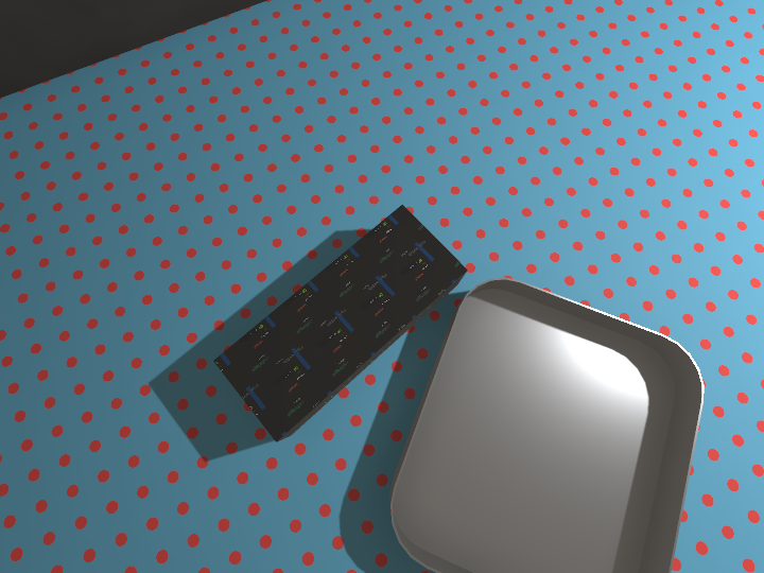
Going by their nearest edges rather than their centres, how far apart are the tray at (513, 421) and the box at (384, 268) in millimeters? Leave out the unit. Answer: 17
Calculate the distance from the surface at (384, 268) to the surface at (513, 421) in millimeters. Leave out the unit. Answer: 223
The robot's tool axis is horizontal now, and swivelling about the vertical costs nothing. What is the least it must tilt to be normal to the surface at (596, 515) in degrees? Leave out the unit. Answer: 90
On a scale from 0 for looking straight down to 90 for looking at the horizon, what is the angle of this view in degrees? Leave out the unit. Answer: 15
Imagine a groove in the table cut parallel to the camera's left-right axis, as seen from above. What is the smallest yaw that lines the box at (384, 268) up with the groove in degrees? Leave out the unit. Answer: 42
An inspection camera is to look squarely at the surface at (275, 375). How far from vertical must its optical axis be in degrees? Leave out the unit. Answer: 0
